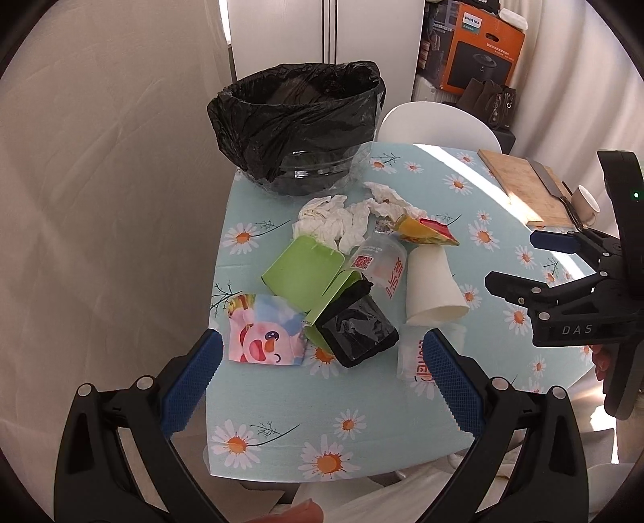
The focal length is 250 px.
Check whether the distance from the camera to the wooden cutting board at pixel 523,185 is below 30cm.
No

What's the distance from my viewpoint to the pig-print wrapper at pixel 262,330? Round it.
Approx. 26cm

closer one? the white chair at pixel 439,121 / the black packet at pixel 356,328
The black packet

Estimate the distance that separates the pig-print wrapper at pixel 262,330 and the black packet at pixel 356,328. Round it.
Approx. 10cm

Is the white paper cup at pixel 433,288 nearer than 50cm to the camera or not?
Yes

